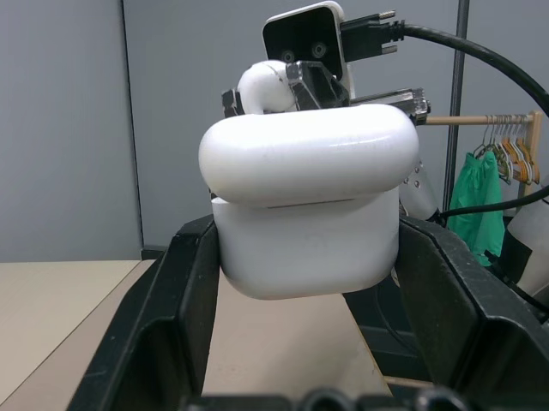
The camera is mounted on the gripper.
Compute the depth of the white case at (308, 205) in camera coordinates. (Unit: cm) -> 8.7 centimetres
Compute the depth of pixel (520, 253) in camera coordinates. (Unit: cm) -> 28.4 centimetres
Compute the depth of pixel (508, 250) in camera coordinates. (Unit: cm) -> 29.7 centimetres
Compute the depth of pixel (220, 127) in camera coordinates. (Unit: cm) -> 7.6 centimetres
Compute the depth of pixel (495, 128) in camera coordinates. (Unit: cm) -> 93.4 centimetres
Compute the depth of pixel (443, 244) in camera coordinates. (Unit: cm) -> 7.5 centimetres
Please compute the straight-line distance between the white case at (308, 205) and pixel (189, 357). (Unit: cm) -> 4.4 centimetres
